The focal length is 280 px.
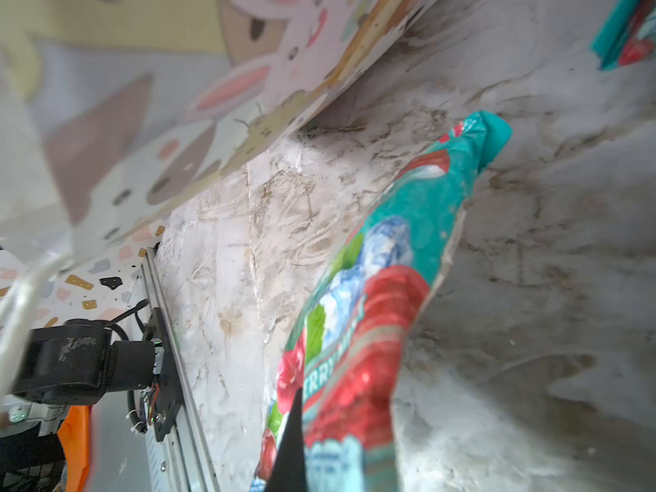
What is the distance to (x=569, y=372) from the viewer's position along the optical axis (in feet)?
0.38

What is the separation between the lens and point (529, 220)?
0.453 ft

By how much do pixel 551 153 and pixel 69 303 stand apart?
32.21 inches

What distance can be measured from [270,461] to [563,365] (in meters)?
0.12

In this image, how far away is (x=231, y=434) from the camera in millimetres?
257

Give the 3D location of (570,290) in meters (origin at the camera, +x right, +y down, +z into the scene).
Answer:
(0.101, 0.017, 0.123)

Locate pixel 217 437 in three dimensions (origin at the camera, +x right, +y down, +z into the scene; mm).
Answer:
(-113, 181, 273)

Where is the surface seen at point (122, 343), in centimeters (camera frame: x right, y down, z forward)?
(-28.9, 12.8, 36.9)

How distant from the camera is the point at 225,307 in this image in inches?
12.45

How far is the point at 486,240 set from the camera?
148 millimetres

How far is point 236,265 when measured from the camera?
321 mm

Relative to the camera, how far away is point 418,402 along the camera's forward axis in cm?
15.0

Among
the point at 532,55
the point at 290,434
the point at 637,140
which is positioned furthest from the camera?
the point at 532,55

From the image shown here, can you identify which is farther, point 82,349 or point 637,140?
point 82,349

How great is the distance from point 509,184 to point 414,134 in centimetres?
7.1

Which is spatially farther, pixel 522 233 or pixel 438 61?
pixel 438 61

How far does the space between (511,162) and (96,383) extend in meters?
0.46

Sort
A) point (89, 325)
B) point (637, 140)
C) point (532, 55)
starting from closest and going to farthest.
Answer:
1. point (637, 140)
2. point (532, 55)
3. point (89, 325)

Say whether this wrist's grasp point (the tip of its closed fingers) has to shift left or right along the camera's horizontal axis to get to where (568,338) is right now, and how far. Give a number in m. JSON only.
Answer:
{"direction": "right", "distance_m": 0.105}

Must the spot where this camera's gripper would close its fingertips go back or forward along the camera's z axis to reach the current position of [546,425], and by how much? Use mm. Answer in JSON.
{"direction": "forward", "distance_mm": 24}

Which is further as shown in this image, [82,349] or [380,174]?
[82,349]

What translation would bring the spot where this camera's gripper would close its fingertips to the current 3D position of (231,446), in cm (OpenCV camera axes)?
(-8.5, 12.6, 16.0)

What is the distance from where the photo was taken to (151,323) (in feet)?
1.48

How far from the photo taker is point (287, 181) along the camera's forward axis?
286mm

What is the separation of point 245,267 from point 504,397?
0.823 ft

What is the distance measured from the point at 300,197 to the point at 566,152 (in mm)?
189

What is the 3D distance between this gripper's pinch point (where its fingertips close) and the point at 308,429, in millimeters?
28
